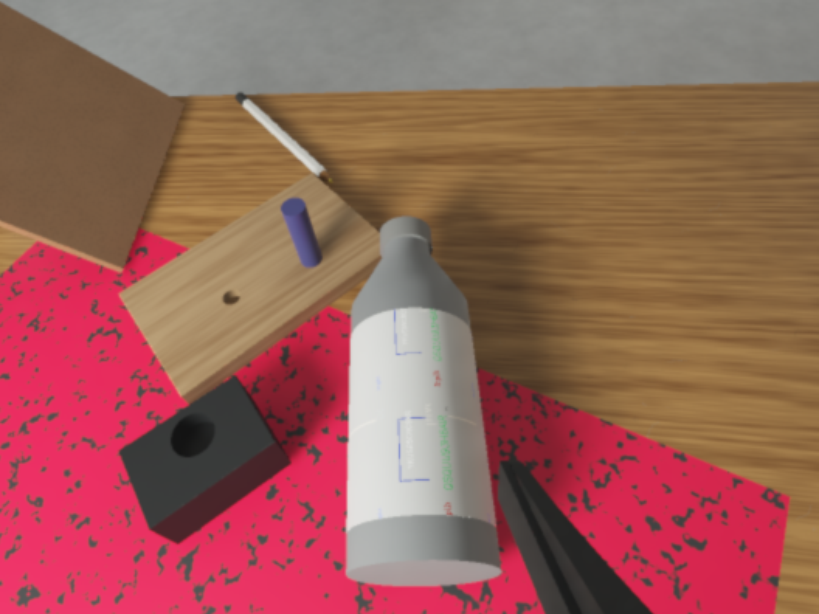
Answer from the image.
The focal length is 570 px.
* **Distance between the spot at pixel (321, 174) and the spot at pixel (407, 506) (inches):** 10 inches
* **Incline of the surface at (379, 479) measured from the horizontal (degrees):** 28 deg
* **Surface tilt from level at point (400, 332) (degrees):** 5 deg
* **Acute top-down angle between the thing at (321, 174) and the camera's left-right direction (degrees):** 51 deg
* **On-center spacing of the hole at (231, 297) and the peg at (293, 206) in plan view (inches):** 2 inches
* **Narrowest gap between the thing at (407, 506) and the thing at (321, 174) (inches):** 3 inches
